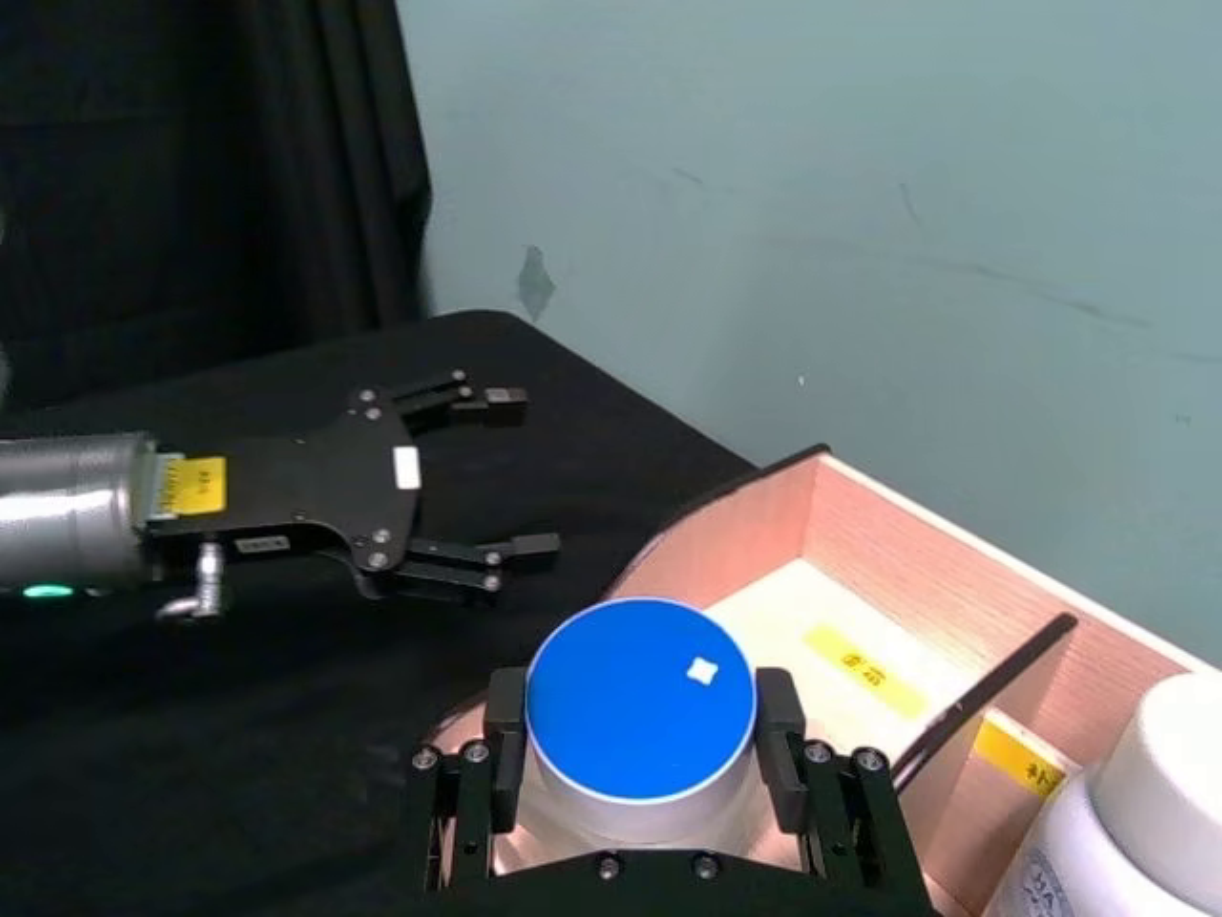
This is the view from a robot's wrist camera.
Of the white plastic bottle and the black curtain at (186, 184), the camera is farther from the black curtain.
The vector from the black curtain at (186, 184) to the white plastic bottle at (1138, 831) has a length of 0.925 m.
